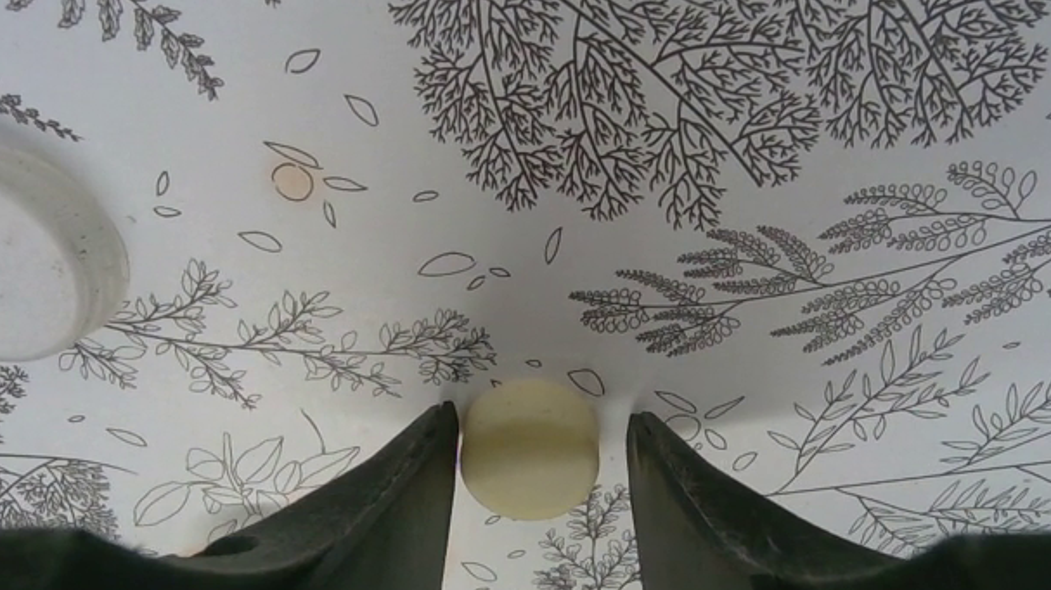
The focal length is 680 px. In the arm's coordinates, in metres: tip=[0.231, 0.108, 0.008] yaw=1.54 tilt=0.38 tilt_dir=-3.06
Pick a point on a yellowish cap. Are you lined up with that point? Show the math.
Yellowish cap: at (530, 452)
Spot straight below the gripper: (540, 423)
Offset right in the image: about -0.001 m
Offset up in the image: about 0.000 m
Image right, in the arm's axes = (cos(yaw), sin(yaw)) = (cos(1.54), sin(1.54)) = (0.031, 1.000)
Image up, in the arm's axes = (-sin(yaw), cos(yaw)) = (-1.000, 0.031)
Move = offset right * image right + offset up * image up = -0.001 * (0.031, 1.000) + 0.000 * (-1.000, 0.031) = (0.000, -0.001) m
New position = tip + move = (0.231, 0.108) + (0.000, -0.001) = (0.231, 0.107) m
Length of the move = sqrt(0.000^2 + (-0.001)^2) = 0.001 m
Lined up (within 0.02 m)? 0.001 < 0.02, so yes
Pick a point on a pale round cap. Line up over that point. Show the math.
Pale round cap: at (35, 262)
Spot straight below the gripper: (540, 423)
Offset right in the image: about -0.090 m
Offset up in the image: about 0.042 m
Image right, in the arm's axes = (cos(yaw), sin(yaw)) = (cos(1.54), sin(1.54)) = (0.031, 1.000)
Image up, in the arm's axes = (-sin(yaw), cos(yaw)) = (-1.000, 0.031)
Move = offset right * image right + offset up * image up = -0.090 * (0.031, 1.000) + 0.042 * (-1.000, 0.031) = (-0.045, -0.089) m
New position = tip + move = (0.231, 0.108) + (-0.045, -0.089) = (0.186, 0.019) m
Length of the move = sqrt((-0.045)^2 + (-0.089)^2) = 0.100 m
Lined up already (within 0.02 m)? 0.100 >= 0.02, so no
